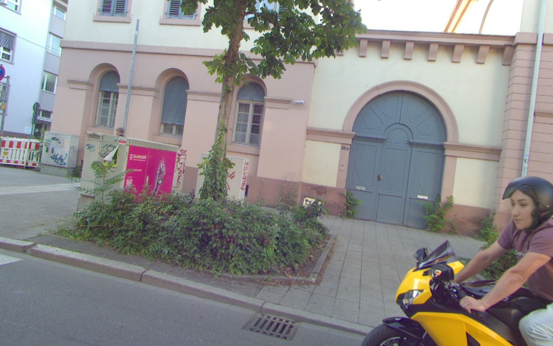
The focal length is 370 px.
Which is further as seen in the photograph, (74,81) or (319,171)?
(74,81)

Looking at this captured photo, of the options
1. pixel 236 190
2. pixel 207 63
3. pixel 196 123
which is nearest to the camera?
pixel 207 63

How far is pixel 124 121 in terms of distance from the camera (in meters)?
12.4

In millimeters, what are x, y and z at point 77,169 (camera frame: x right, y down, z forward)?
(-6898, -123, 12819)

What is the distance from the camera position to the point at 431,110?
1073 cm

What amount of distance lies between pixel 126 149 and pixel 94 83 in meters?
8.31

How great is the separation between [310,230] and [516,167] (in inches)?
239

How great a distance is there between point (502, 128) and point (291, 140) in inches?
235

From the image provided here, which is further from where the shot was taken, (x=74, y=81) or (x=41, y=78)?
(x=41, y=78)

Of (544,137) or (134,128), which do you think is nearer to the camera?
(544,137)

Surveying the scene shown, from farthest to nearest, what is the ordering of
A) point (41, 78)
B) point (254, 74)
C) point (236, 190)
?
1. point (41, 78)
2. point (236, 190)
3. point (254, 74)

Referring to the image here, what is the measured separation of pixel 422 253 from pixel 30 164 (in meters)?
13.8

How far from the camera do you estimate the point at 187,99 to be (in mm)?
12006

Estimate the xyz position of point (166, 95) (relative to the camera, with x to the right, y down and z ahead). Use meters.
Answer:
(-3.83, -2.61, 12.75)

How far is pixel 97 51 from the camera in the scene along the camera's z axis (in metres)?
12.8

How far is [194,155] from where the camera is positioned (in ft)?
39.0

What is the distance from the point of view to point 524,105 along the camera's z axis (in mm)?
9594

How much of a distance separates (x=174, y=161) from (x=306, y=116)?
4676mm

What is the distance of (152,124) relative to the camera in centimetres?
1246

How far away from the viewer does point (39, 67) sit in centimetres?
2458

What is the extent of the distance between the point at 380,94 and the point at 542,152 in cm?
447

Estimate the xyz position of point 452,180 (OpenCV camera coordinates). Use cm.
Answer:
(505, 20, 1039)

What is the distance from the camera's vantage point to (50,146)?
1268cm
